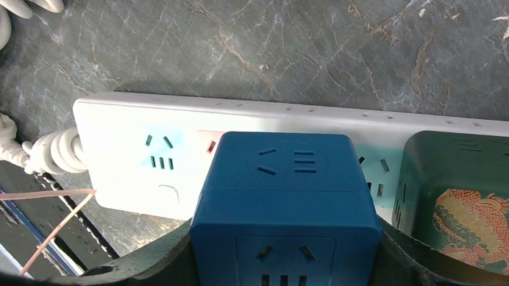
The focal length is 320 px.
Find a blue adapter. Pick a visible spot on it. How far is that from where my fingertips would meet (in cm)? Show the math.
Where the fingertips would meet: pixel (286, 210), depth ≈ 15.0 cm
Blue adapter: pixel (285, 231), depth ≈ 9.6 cm
Ahead = object depth - fingertip depth = 9.6 - 15.0 = -5.4 cm
Right of the fingertips ≈ 0.0 cm
Down from the fingertips ≈ 0.1 cm
Total distance = √(ahead² + right² + down²) = √((-5.4)² + 0.0² + 0.1²) = 5.4 cm
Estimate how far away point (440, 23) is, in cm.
15.8
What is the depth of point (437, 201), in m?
0.104
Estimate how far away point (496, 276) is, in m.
0.068
